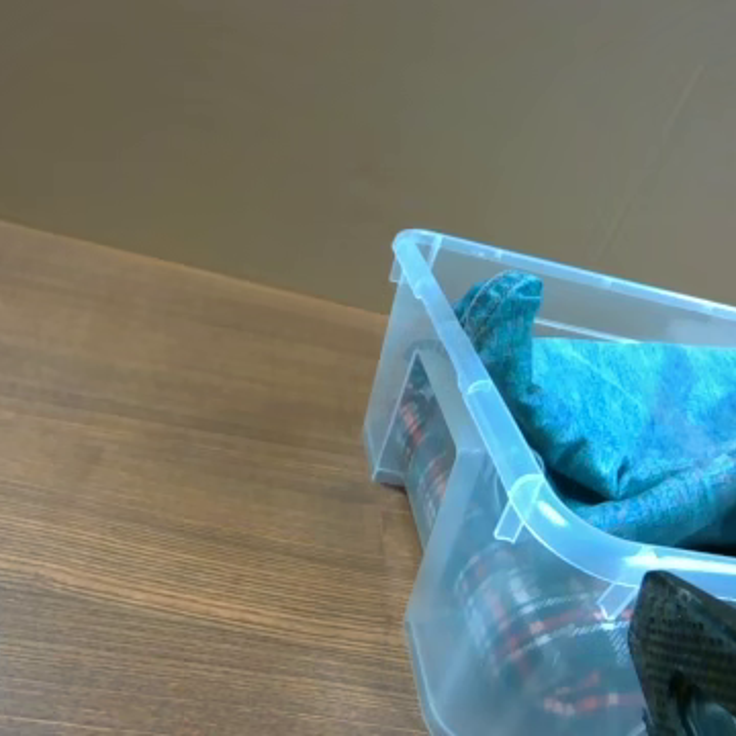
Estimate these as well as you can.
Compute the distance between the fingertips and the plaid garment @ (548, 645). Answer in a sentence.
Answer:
The separation between the fingertips and the plaid garment @ (548, 645) measures 153 mm.
